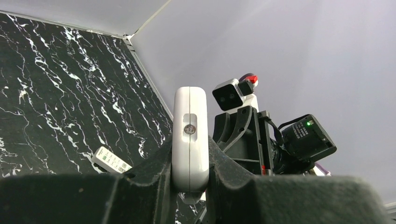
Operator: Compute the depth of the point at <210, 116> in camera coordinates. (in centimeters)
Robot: 83.3 cm
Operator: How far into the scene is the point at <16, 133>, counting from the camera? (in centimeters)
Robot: 36.2 cm
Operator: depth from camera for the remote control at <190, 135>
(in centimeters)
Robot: 9.7 cm
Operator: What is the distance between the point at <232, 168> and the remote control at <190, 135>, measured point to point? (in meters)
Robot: 0.025 m
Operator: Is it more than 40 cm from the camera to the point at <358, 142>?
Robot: Yes
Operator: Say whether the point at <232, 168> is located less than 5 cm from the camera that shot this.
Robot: No
